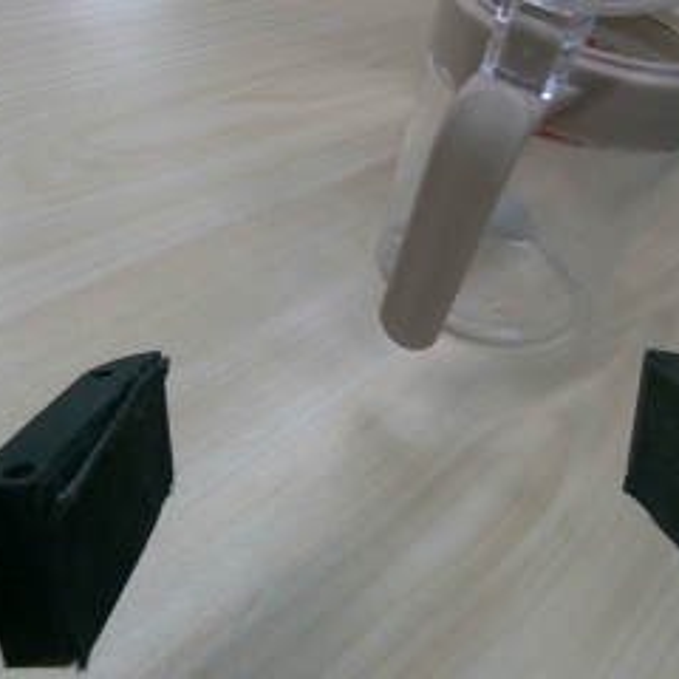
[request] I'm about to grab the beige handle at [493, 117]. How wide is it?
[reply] Best guess: 1.7 cm.
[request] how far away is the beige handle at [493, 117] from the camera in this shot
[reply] Roughly 12.5 cm from the viewpoint.
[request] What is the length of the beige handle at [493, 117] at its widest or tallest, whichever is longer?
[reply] close to 6.8 cm
